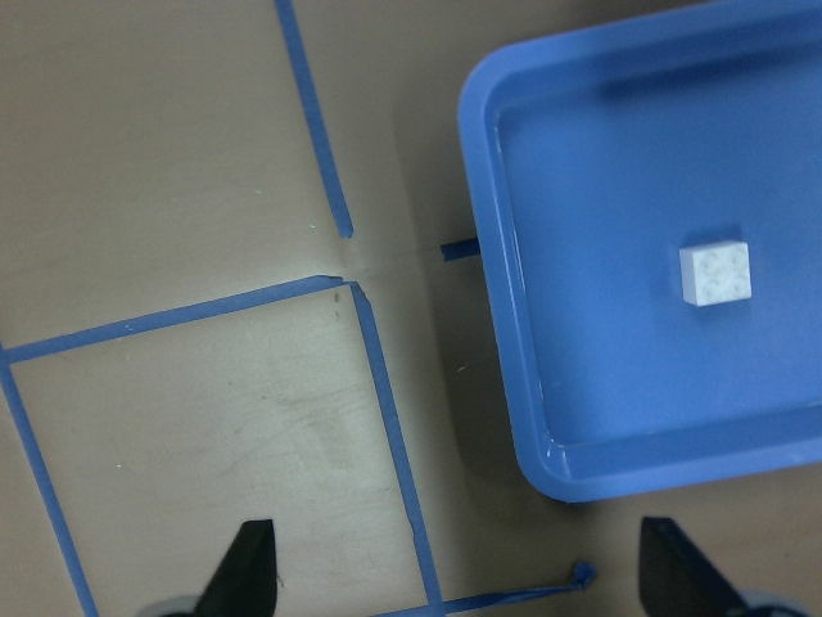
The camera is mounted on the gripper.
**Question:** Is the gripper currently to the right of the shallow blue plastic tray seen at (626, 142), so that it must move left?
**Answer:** No.

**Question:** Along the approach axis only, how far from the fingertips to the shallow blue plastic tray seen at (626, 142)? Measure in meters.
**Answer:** 0.212 m.

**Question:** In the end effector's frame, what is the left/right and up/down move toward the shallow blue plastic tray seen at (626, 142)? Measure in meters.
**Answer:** Right 0.112 m, then up 0.135 m.

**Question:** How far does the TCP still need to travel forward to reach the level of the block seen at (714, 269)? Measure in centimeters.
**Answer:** 19.6 cm.

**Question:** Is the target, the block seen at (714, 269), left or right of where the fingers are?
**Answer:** Right.

